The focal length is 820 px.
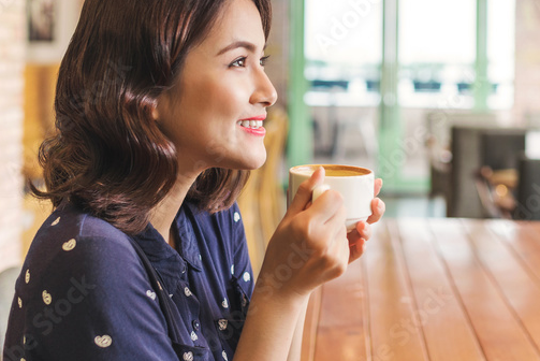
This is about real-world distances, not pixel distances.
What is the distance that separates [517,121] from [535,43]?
0.97 m

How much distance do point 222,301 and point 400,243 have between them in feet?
4.50

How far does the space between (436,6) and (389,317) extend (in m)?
7.11

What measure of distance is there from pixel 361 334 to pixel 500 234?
3.70 ft

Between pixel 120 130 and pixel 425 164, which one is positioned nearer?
pixel 120 130

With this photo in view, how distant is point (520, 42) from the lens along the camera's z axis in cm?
839

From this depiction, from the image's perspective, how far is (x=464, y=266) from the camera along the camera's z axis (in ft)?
6.96

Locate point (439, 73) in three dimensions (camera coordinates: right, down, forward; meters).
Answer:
(1.75, -1.10, 8.39)

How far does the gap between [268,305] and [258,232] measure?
3.70 m

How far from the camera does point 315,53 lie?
8430 mm

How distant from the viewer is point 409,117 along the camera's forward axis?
8474 mm

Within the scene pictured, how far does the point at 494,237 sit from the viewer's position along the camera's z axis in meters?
2.51

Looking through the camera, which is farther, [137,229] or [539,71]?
[539,71]

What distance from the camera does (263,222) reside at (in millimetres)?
4766

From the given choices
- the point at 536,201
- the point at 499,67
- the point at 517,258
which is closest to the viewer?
the point at 517,258

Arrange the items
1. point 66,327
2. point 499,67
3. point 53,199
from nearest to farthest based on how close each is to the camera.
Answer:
point 66,327, point 53,199, point 499,67

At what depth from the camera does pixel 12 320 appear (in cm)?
94

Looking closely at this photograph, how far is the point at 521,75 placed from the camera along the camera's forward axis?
8.44 meters

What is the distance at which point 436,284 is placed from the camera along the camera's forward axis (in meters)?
1.95

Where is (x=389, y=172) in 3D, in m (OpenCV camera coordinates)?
(1.25, -0.08, 8.56)

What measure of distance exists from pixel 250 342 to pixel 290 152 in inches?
306

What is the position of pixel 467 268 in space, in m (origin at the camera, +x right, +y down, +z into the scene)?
(0.51, 0.23, 2.11)

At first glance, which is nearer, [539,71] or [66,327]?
[66,327]
